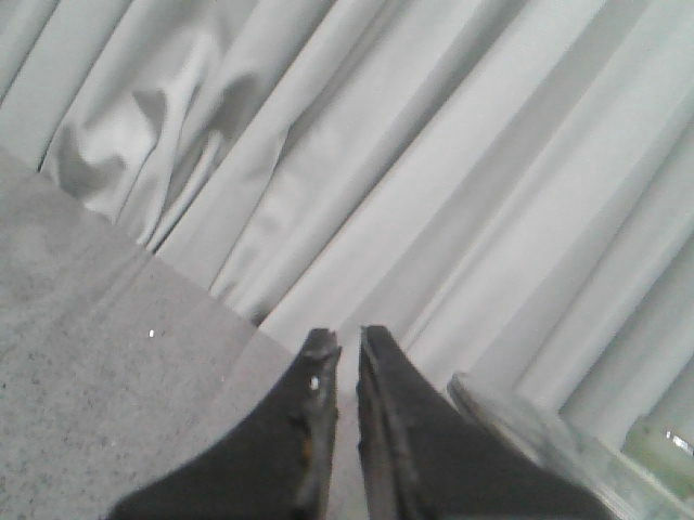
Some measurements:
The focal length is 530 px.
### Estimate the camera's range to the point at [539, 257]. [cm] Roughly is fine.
69

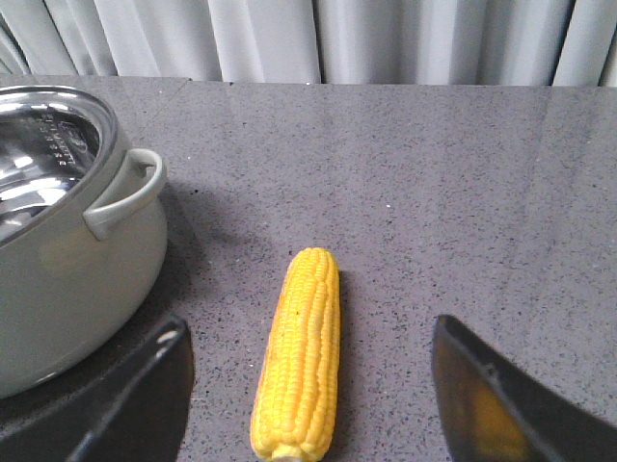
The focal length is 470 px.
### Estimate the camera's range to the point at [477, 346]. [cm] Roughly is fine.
10

